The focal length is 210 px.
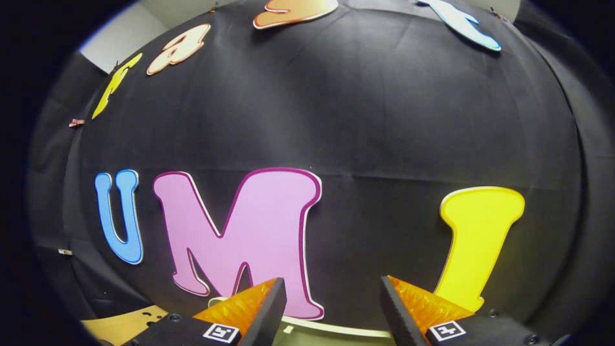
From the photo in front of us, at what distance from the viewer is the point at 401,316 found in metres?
0.072

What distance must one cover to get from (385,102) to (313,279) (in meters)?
0.309

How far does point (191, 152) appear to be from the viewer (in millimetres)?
334

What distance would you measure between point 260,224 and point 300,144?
14.3 cm

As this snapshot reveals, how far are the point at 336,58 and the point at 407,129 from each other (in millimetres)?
172

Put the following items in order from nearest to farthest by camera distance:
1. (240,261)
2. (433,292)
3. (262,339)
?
(262,339)
(433,292)
(240,261)

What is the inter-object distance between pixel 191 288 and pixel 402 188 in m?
0.482

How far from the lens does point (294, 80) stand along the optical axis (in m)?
0.296

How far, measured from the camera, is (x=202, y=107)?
338 mm

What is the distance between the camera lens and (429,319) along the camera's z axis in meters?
0.063

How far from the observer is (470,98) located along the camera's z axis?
0.221 metres

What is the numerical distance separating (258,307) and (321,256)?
0.628 ft

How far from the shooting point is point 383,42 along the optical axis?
0.870 feet

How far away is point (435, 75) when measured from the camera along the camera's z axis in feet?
0.784

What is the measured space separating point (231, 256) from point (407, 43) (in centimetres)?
50.7

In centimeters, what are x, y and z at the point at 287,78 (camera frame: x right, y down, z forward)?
(-3.6, -17.3, 30.0)

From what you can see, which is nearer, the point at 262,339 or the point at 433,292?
the point at 262,339

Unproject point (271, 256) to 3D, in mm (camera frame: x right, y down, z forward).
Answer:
(-57, 140, 286)

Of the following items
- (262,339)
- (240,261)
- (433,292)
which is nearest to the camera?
(262,339)

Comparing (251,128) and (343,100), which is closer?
(343,100)

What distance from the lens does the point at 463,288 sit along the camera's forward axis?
0.664ft

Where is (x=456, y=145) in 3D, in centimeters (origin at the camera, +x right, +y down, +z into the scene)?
(19.7, -4.8, 22.5)

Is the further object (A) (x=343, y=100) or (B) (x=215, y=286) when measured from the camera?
(B) (x=215, y=286)
